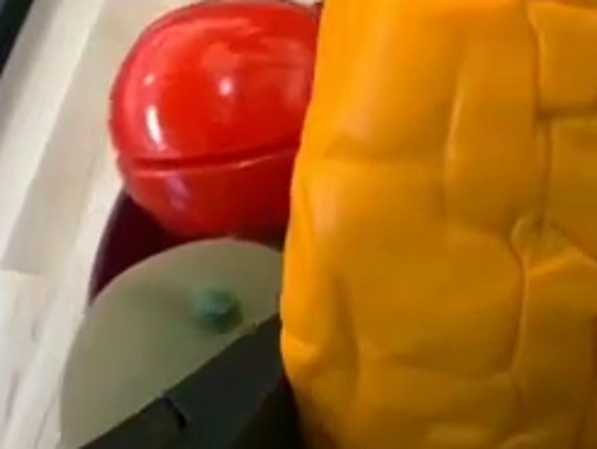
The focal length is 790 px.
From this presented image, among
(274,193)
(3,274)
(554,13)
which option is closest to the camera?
(554,13)

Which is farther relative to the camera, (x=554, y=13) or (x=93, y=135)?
(x=93, y=135)

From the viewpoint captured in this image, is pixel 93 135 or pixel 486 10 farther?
pixel 93 135

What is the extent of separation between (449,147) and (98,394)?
0.296ft

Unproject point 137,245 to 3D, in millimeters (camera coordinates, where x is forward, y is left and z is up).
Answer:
(184, 35, -4)

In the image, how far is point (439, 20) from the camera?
0.067 m

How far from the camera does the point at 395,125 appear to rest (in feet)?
0.231

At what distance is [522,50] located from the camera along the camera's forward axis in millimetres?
65

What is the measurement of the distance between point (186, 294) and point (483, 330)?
7.8 centimetres

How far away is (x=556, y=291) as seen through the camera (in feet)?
0.223

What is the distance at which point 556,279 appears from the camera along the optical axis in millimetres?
68

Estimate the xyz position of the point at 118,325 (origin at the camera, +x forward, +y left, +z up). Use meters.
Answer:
(0.143, 0.030, -0.017)

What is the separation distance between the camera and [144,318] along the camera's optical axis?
0.141 meters

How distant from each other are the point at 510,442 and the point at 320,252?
0.026m

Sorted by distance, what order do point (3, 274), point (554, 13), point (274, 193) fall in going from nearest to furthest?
point (554, 13) < point (274, 193) < point (3, 274)

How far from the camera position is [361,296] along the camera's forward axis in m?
0.074

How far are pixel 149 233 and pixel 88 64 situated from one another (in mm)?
347

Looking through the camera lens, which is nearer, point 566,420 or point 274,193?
point 566,420

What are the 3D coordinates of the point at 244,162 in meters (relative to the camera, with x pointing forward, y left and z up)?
(0.157, 0.010, 0.012)

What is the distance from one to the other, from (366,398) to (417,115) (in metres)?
0.028

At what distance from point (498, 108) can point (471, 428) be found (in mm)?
30

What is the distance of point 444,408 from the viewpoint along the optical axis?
74mm

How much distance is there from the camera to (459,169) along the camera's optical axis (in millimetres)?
69
